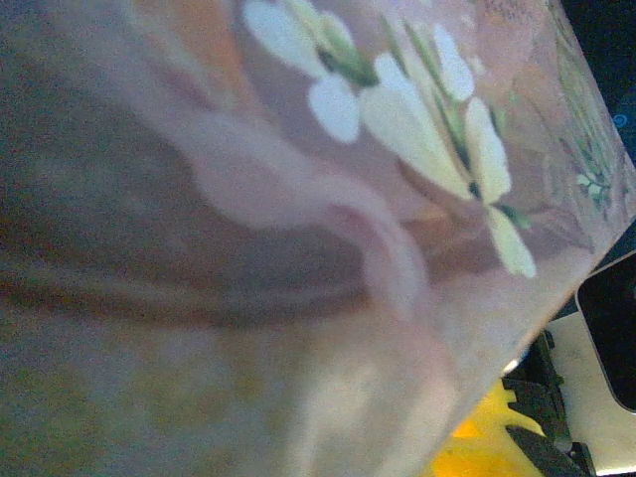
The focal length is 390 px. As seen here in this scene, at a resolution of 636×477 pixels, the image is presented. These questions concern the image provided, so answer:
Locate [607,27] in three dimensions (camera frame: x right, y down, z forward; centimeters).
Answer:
(41.8, -30.4, 55.3)

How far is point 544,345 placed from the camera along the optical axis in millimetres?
135

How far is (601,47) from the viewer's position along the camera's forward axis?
559 mm

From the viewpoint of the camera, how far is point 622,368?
112 millimetres

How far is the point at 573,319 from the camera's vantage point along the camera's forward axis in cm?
13.2

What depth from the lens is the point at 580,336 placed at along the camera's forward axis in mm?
130

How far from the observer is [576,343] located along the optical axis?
0.13 metres

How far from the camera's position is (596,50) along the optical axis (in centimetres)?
56.2

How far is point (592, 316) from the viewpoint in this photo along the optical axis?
11.9 cm

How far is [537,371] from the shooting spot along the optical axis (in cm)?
12.9

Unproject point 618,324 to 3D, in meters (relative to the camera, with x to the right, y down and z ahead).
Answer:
(0.089, 0.026, 0.114)
